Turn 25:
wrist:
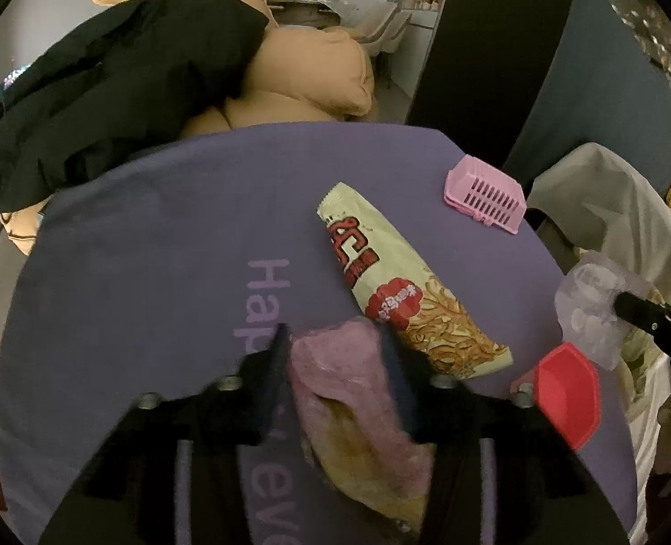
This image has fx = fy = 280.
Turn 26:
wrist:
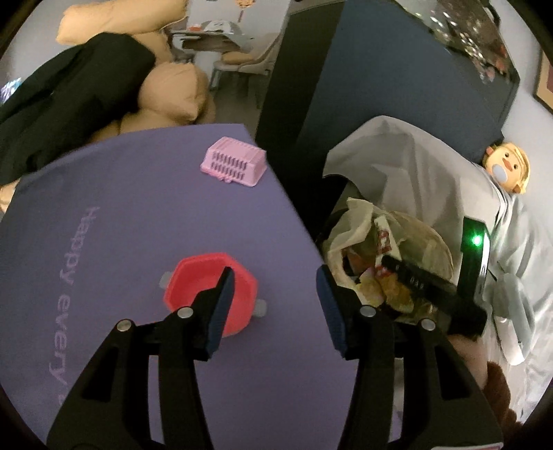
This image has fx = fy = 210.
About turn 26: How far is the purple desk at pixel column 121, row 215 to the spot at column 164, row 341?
Roughly 21.8 cm.
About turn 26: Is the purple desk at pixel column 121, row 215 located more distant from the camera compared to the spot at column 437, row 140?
No
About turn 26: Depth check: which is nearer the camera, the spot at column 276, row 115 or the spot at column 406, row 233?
I'd say the spot at column 406, row 233.
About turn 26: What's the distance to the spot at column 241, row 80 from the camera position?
Approximately 246.9 cm.
